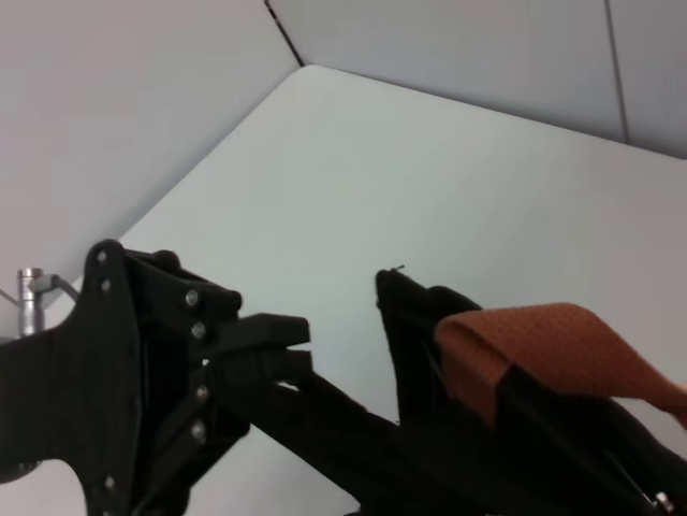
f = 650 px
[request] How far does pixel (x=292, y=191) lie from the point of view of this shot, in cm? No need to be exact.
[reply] Roughly 62 cm
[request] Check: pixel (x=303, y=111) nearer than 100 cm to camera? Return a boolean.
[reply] True
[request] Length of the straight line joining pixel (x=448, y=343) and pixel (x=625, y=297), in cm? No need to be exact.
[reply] Roughly 28 cm
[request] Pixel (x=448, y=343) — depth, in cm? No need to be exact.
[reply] Roughly 18 cm
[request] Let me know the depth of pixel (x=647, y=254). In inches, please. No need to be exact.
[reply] Roughly 17 in
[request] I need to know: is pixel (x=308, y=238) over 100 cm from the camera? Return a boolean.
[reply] False
